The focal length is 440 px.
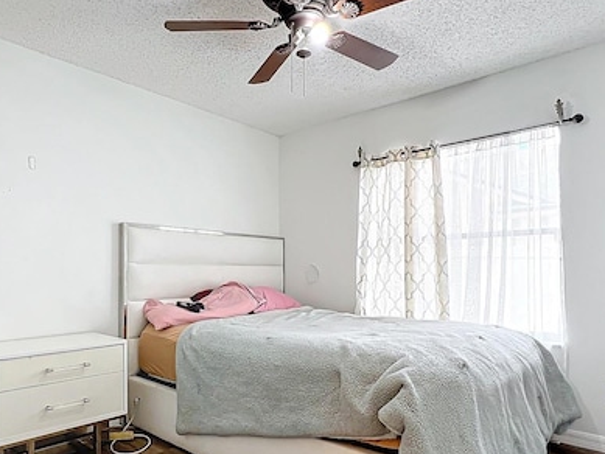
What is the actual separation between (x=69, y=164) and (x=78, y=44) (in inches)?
27.3

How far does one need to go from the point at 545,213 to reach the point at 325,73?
5.44 ft

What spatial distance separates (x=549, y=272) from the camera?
2.91 metres

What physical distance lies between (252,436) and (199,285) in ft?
5.06

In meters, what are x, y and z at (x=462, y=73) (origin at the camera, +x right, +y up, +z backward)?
(1.04, 0.99, -3.20)

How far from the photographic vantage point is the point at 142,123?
315cm

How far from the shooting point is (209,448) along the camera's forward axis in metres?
2.21

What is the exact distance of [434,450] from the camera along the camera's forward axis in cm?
143

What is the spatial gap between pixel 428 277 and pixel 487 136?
1032 millimetres

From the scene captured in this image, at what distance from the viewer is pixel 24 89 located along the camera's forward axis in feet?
8.22

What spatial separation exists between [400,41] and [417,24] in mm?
184

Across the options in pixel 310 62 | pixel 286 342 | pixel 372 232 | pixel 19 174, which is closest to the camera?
pixel 286 342

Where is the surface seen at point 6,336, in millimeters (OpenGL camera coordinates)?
(-1681, -621, -2252)

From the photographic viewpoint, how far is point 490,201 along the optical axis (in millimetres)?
3145

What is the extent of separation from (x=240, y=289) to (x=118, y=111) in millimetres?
1542

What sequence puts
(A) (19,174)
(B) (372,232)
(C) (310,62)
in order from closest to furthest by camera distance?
(A) (19,174) < (C) (310,62) < (B) (372,232)

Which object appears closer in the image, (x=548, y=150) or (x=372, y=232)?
(x=548, y=150)

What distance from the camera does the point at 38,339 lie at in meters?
2.32

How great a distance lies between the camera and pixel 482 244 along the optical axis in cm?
314

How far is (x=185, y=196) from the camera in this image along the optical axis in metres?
3.40

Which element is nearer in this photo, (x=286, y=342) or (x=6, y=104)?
(x=286, y=342)

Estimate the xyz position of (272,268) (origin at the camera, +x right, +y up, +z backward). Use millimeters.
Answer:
(-297, -402, -4085)

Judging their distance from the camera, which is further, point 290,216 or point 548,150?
point 290,216
